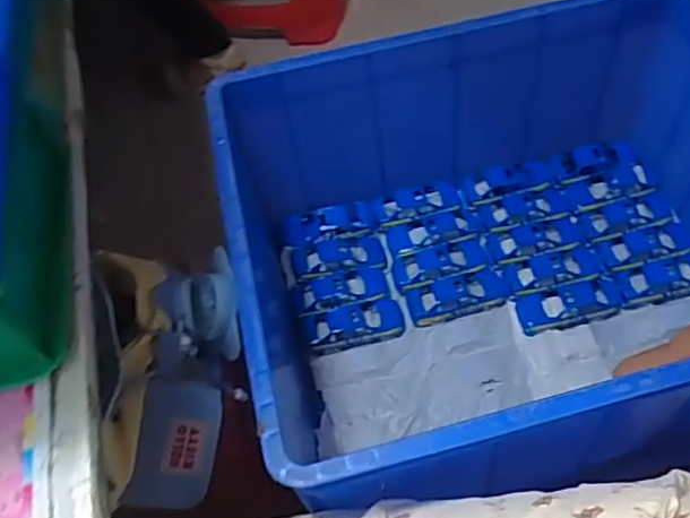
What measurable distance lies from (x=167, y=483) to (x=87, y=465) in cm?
24.3

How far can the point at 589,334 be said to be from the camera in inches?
31.79

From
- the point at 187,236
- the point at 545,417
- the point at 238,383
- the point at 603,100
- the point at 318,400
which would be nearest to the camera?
the point at 545,417

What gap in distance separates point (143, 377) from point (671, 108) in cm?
76.3

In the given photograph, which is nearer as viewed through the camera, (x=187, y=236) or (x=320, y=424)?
(x=320, y=424)

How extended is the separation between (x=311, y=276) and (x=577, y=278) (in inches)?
13.86

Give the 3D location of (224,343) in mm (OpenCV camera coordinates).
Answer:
(-119, 85, 669)

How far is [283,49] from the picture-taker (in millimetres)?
1692

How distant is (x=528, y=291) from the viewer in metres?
0.843

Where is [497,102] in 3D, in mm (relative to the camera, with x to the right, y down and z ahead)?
(204, -208, 875)

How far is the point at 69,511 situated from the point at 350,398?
0.472m

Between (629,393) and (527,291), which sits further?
(527,291)

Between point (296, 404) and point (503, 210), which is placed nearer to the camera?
point (296, 404)

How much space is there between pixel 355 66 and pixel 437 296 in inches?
11.67

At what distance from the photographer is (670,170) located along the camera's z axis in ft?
2.999

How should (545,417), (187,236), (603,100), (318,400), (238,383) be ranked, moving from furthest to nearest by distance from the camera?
(187,236), (603,100), (318,400), (238,383), (545,417)

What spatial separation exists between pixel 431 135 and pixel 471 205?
11.8 centimetres

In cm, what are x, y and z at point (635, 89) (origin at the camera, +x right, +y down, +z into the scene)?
(40.2, -23.4, 89.2)

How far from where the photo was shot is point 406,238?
0.914 m

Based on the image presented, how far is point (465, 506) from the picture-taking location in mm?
526

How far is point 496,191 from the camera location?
0.941 metres

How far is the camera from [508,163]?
0.946 m

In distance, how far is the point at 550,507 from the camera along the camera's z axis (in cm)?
48.7
